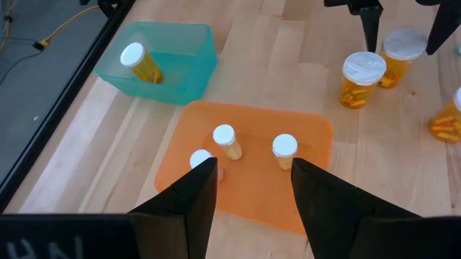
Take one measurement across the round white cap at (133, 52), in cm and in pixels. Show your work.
Actual span ≈ 4.5 cm
Opposite edges: (123, 65), (141, 44)
Span in pixels = √((141 − 123)² + (65 − 44)²) = 28 px
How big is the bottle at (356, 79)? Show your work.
Actual span ≈ 7.5 cm
Opposite edges: (342, 104), (372, 52)
Span in pixels = √((372 − 342)² + (104 − 52)²) = 60 px
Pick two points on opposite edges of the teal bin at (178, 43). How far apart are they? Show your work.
Actual span ≈ 20.0 cm
Opposite edges: (100, 60), (215, 65)
Span in pixels = √((215 − 100)² + (65 − 60)²) = 115 px
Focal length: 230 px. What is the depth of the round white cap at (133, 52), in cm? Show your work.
Depth = focal length × actual span ÷ span in pixels = 230 × 4.5 ÷ 28 = 37.0 cm
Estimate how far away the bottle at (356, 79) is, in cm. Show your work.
Depth = focal length × actual span ÷ span in pixels = 230 × 7.5 ÷ 60 = 28.8 cm
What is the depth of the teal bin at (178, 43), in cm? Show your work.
Depth = focal length × actual span ÷ span in pixels = 230 × 20.0 ÷ 115 = 40.0 cm
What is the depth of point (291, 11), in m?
0.45
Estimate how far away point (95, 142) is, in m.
0.41
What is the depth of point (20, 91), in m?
1.81
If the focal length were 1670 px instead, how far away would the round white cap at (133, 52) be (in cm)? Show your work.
Depth = focal length × actual span ÷ span in pixels = 1670 × 4.5 ÷ 28 = 268.4 cm
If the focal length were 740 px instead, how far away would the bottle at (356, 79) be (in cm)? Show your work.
Depth = focal length × actual span ÷ span in pixels = 740 × 7.5 ÷ 60 = 92.5 cm
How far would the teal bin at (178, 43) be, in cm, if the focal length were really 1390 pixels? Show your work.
Depth = focal length × actual span ÷ span in pixels = 1390 × 20.0 ÷ 115 = 241.7 cm
